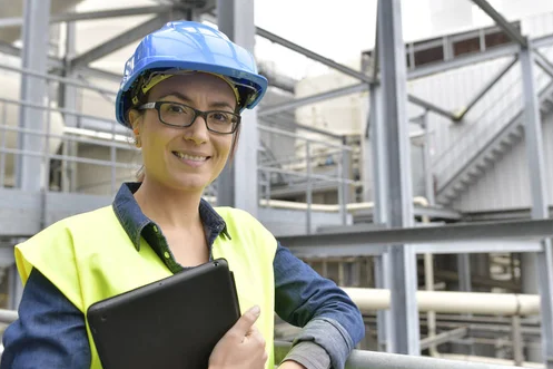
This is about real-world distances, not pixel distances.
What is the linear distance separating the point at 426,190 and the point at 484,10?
6.51m

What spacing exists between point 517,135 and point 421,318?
449cm

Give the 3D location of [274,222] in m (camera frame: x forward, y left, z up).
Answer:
(5.64, 0.02, -0.47)

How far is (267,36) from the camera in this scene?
4250 millimetres

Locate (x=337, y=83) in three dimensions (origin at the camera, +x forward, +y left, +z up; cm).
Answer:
(1292, -174, 287)

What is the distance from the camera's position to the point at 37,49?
4.79m

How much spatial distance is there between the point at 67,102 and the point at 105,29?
14.6 feet

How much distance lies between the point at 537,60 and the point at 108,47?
608cm

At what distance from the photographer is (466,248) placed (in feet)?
11.4

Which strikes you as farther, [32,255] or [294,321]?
[294,321]

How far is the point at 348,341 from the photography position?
0.90 metres

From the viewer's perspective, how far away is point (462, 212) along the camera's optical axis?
10.6 meters

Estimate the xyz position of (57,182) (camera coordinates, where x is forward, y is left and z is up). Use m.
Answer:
(6.56, 3.08, 0.03)

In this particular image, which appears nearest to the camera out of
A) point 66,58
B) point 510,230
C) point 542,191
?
point 510,230

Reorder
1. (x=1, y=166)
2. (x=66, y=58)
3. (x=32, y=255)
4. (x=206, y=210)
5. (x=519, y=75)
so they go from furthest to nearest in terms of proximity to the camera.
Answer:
1. (x=519, y=75)
2. (x=66, y=58)
3. (x=1, y=166)
4. (x=206, y=210)
5. (x=32, y=255)

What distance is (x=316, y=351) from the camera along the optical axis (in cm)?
83

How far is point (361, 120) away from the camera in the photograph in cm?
1273

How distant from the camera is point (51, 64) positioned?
7.02 metres

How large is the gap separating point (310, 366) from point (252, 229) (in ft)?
1.13

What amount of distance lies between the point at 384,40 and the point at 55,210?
292 cm

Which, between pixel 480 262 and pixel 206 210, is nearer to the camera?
pixel 206 210

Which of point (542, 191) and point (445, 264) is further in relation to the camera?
point (445, 264)

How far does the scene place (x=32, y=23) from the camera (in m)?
4.74
